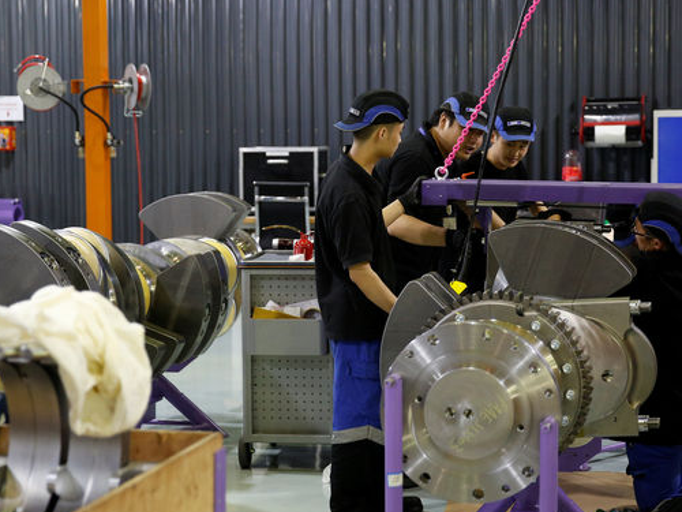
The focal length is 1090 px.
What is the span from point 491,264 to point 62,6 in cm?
788

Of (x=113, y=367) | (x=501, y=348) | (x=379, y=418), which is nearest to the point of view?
(x=113, y=367)

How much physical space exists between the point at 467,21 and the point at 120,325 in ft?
27.7

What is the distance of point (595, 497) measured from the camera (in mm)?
4198

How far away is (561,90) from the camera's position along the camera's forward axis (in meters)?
9.49

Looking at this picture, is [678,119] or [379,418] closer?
[379,418]

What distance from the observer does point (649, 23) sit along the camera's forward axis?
9.33 meters

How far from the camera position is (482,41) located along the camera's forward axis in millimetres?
9597

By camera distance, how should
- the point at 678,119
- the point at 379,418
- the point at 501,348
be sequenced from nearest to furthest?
the point at 501,348 → the point at 379,418 → the point at 678,119

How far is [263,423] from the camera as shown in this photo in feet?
15.6

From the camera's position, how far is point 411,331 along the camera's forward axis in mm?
3014

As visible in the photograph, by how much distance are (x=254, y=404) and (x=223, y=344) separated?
10.6 feet

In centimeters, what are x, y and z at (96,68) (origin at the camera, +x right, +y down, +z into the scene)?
(-147, -113, 654)

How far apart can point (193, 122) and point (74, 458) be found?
8.67 meters

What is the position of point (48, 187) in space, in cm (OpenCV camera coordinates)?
(-276, -64, 1027)

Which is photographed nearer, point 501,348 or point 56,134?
point 501,348

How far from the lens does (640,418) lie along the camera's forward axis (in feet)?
9.82

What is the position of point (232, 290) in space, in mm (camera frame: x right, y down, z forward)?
(-481, 151, 4836)

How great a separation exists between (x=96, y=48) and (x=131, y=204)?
3.78m

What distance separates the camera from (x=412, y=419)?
2.64m

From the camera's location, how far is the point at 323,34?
9.79m

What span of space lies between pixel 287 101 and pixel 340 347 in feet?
21.3

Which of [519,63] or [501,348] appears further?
[519,63]
